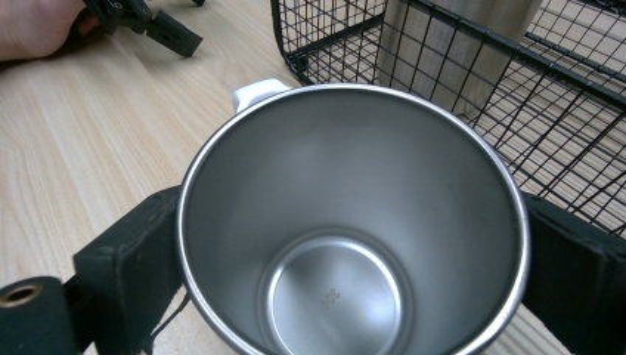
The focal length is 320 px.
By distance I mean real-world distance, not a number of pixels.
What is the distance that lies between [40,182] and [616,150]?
0.390m

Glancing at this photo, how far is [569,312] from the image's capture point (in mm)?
66

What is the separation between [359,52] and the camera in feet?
0.952

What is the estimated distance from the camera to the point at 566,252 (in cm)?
6.6

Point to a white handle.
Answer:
[254,92]

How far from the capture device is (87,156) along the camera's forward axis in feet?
0.738

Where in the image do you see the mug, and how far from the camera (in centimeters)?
(347,237), 12.3 centimeters

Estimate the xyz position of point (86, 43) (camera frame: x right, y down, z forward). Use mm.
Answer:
(-221, -131, 311)

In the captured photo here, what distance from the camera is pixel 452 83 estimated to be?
20.1cm

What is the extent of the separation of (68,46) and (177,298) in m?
0.292

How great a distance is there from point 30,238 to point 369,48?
0.950 ft

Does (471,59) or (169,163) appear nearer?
(471,59)

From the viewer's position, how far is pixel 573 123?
235 mm

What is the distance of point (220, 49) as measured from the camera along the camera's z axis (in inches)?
11.78

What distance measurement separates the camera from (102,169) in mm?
218

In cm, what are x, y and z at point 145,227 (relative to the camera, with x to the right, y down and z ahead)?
(-3.4, 1.0, 6.6)

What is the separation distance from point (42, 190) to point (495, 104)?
0.326m

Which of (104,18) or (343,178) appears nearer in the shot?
(343,178)

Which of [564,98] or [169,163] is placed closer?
[169,163]
